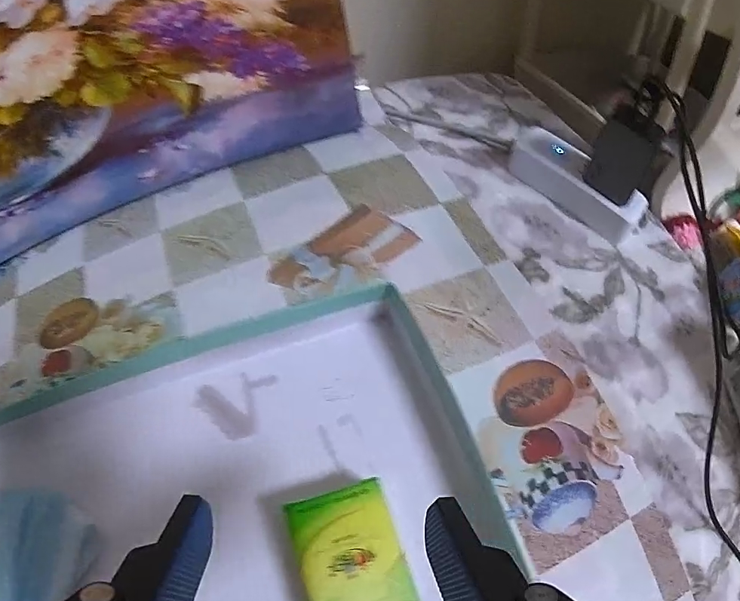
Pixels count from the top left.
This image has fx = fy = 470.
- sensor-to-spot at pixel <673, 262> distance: 32.5 cm.
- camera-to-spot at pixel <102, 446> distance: 22.1 cm.
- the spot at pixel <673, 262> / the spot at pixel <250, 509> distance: 36.2 cm.
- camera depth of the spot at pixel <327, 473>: 22.1 cm.
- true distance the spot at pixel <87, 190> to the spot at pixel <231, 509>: 27.5 cm.
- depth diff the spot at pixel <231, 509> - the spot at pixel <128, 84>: -8.0 cm.
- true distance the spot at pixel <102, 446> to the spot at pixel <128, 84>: 26.0 cm.
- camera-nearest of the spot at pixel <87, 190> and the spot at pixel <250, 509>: The spot at pixel <250, 509>.
